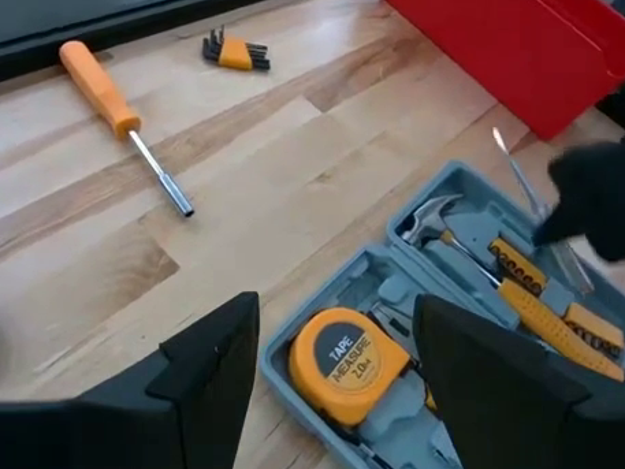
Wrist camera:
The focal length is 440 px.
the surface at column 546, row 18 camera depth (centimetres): 41.5
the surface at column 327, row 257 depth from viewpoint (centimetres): 31.7
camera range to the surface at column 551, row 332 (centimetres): 31.6
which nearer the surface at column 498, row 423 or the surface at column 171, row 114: surface at column 498, row 423
